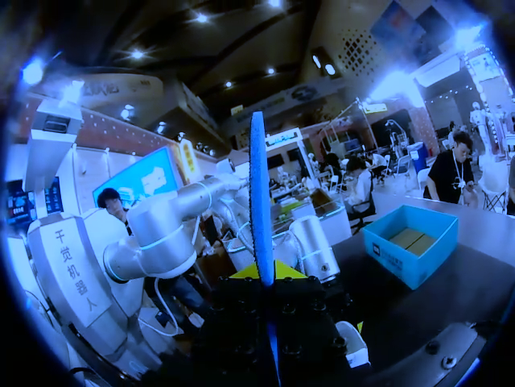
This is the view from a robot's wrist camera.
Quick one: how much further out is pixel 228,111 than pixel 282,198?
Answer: That's about 3.47m.
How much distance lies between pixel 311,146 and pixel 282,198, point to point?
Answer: approx 4.76m
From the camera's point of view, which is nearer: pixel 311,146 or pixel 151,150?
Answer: It looks like pixel 151,150 is nearer.
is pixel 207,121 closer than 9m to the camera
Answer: Yes
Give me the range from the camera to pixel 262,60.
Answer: Close to 4.27m.
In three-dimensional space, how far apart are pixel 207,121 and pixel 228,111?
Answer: Looks like 1.49m.
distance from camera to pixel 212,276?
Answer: About 1.83m from the camera.
